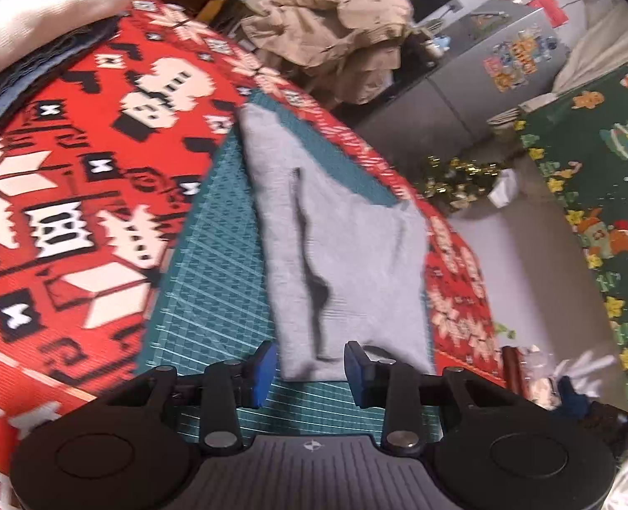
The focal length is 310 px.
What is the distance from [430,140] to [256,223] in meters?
1.609

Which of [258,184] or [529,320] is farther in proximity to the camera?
[529,320]

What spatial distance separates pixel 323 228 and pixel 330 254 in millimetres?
23

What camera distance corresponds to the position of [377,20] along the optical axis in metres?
0.712

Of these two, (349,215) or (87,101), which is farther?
(349,215)

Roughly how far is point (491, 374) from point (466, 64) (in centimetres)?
143.1

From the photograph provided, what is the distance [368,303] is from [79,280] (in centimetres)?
20.5

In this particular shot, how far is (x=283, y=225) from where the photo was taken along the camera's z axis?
21.9cm

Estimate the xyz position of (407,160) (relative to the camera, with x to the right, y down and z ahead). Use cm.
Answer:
(53.4, -54.7, 166.7)

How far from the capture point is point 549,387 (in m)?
0.637

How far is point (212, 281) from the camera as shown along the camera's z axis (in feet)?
0.589

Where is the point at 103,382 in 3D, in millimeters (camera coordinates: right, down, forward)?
(-99, 57, 111)

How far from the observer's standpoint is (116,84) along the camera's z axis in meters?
0.186

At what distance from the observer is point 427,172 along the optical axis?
151.7cm

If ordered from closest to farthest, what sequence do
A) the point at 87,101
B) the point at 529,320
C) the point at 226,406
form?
the point at 226,406, the point at 87,101, the point at 529,320

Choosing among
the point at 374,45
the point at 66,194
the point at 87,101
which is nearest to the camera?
the point at 66,194

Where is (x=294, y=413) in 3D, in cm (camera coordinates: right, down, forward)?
(-1.2, 9.9, 17.5)

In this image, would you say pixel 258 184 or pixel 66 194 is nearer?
pixel 66 194

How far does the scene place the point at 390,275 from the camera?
0.295 meters

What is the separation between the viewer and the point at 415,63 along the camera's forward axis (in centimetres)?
128.8

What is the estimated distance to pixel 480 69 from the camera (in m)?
1.171

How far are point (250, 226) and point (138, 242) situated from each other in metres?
0.085

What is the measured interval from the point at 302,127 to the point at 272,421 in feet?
1.047
